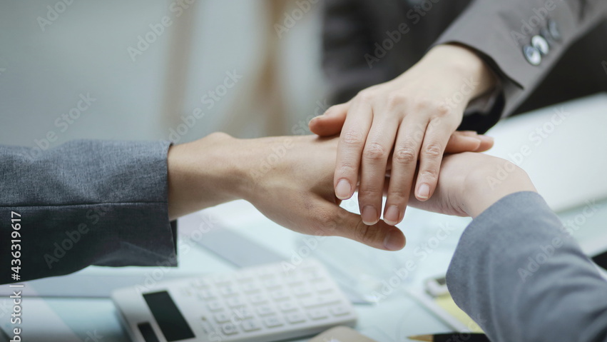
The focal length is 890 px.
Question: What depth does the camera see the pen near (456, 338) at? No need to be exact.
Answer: roughly 606 mm

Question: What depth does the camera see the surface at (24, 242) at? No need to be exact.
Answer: roughly 591 mm

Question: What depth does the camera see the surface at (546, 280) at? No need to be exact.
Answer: roughly 490 mm

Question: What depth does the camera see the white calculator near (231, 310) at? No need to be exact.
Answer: roughly 625 mm

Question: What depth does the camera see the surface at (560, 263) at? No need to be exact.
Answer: roughly 496 mm

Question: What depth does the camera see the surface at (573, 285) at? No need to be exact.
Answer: roughly 488 mm

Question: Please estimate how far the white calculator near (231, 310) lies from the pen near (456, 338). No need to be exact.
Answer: roughly 157 mm

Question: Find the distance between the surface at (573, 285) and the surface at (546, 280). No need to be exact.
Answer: roughly 14 mm

